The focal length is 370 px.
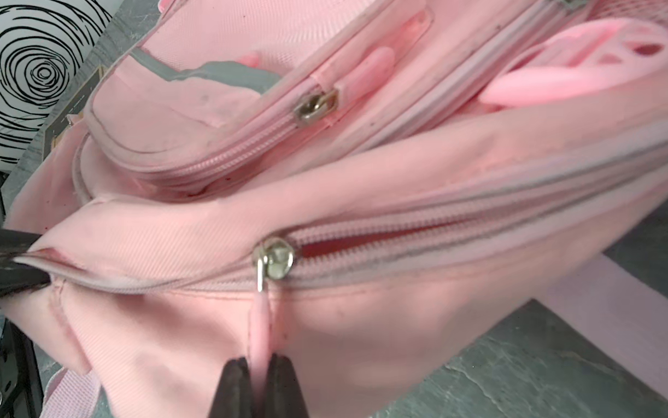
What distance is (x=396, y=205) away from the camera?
0.105 m

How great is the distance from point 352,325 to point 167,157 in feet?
0.268

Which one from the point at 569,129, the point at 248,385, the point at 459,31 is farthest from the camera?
the point at 459,31

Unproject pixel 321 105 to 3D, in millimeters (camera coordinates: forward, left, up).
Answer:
(123, 5, 33)

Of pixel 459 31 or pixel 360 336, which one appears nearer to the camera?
pixel 360 336

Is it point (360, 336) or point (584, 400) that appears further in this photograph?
point (584, 400)

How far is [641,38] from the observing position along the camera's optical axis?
10.9cm

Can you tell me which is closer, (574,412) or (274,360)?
(274,360)

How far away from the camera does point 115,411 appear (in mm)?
121

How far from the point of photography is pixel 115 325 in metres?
0.113

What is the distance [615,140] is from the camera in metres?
0.103

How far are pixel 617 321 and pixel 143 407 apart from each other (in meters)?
0.193

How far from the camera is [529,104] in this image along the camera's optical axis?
0.390 feet

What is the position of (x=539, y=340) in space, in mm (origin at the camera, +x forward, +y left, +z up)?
(198, -89, -54)

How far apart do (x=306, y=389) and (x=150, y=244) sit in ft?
0.200

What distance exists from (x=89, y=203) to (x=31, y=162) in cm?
51.8

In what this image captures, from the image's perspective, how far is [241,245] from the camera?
0.327ft

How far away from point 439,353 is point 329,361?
0.032 metres

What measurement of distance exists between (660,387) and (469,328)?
111mm

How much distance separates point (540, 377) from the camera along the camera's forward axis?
195 millimetres

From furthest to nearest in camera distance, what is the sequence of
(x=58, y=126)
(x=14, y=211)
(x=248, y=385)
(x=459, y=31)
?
(x=58, y=126) → (x=14, y=211) → (x=459, y=31) → (x=248, y=385)

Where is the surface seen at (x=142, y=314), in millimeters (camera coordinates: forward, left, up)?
(113, 62, -32)

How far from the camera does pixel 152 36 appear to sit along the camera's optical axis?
24.6 centimetres
